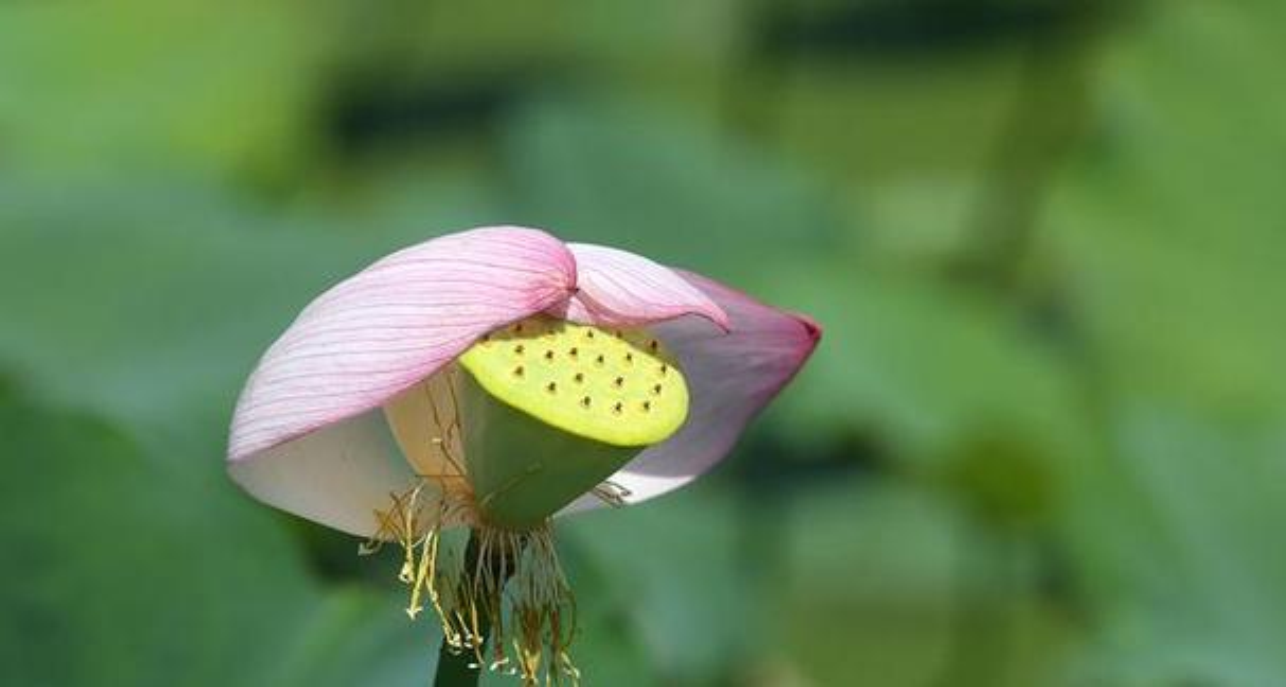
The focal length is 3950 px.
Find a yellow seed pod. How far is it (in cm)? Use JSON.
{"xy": [583, 380], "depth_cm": 76.1}
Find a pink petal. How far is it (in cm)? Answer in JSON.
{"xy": [382, 346], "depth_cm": 74.9}
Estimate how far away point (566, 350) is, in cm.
76.9
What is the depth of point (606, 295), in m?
0.771
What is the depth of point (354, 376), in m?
0.744
